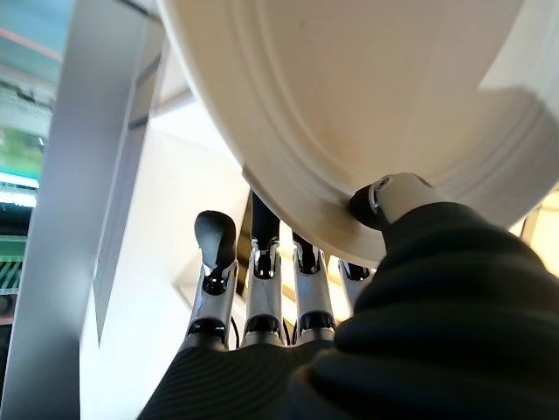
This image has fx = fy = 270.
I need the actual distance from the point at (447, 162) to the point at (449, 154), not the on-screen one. roughly 0.4 centimetres
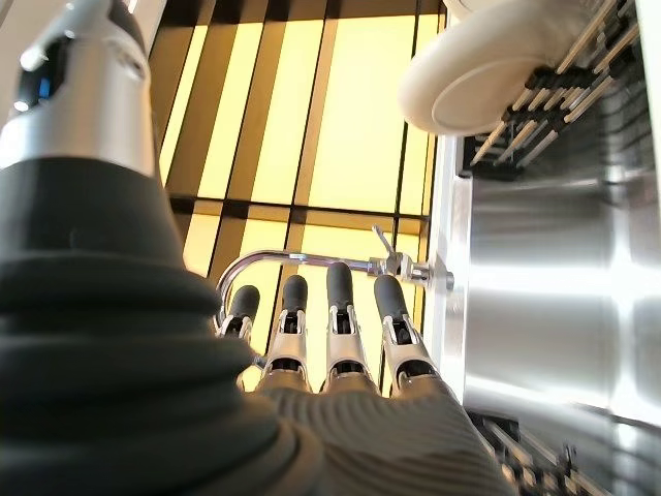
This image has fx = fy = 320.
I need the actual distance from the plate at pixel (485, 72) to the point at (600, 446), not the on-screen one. roughly 43.3 centimetres
